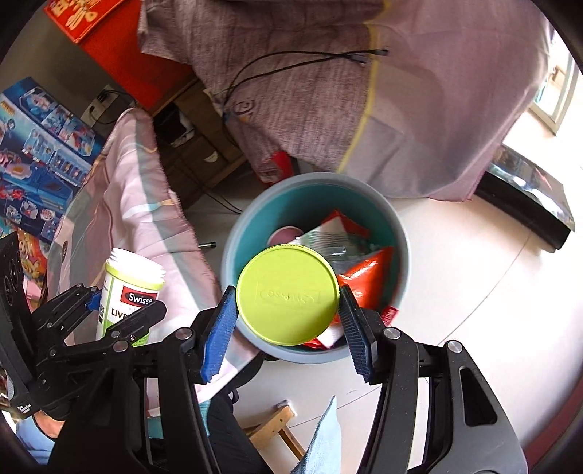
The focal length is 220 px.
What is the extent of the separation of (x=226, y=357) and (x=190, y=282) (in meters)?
0.105

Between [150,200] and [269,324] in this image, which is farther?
[150,200]

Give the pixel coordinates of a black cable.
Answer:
[291, 58]

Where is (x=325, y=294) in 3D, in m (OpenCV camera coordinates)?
(0.019, 0.030, 0.110)

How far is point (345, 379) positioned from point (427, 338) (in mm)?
262

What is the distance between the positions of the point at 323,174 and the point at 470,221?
0.620m

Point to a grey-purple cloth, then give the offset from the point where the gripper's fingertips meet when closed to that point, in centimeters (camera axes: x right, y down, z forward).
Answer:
(291, 80), offset (0.4, -28.3, 16.7)

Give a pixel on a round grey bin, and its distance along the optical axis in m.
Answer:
(400,233), 0.219 m

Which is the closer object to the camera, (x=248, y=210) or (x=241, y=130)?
(x=248, y=210)

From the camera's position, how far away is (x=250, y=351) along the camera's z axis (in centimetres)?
24.3

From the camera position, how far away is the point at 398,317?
0.554m

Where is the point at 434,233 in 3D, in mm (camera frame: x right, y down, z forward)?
(459, -6, 598)

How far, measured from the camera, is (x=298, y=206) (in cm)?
33.5

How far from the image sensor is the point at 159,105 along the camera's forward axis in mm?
471

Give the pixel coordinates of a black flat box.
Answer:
[528,193]

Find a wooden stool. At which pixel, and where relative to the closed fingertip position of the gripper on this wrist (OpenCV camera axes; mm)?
(280, 423), offset (-22, 477, 324)

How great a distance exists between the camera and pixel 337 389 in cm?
52.9

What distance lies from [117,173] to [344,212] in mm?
408

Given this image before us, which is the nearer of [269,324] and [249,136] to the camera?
[269,324]

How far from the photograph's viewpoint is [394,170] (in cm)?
36.1

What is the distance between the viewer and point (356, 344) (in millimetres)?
80

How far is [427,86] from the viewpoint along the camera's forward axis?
0.263 m
